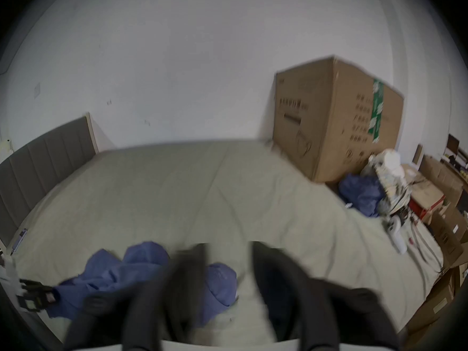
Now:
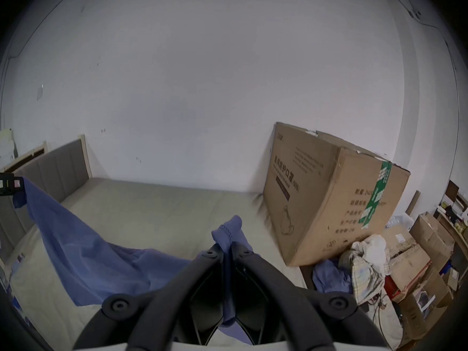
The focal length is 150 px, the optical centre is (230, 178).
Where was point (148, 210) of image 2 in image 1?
[162, 159]
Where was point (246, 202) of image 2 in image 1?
[258, 145]
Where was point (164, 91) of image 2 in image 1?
[169, 54]
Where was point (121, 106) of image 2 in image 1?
[126, 75]
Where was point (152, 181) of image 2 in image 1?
[162, 142]
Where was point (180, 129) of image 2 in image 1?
[187, 85]
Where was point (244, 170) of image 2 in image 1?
[252, 118]
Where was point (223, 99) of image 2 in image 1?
[225, 55]
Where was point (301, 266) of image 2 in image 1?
[326, 182]
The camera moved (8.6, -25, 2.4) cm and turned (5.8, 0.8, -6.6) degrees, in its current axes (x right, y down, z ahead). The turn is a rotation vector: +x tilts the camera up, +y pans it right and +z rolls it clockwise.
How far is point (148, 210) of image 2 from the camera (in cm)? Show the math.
In image 1: (162, 159)
Lens distortion: too large to triangulate
Estimated depth ≈ 74.7 cm
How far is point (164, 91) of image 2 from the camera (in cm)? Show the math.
In image 1: (169, 54)
Lens distortion: too large to triangulate
Estimated depth ≈ 77.6 cm
